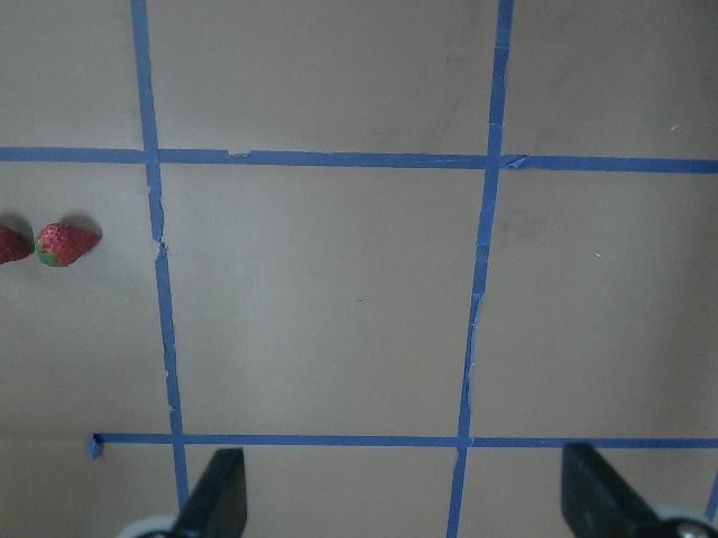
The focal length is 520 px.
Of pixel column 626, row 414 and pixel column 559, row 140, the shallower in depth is pixel column 559, row 140.
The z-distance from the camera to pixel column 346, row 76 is 35.5 cm.
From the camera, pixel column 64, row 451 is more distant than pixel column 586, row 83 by 8.7 cm.
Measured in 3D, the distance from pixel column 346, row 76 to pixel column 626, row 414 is 35.8 cm.
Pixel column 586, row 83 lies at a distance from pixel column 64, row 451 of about 50.6 cm.
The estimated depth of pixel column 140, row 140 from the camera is 36.6 cm.
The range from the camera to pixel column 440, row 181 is 37.8 cm.
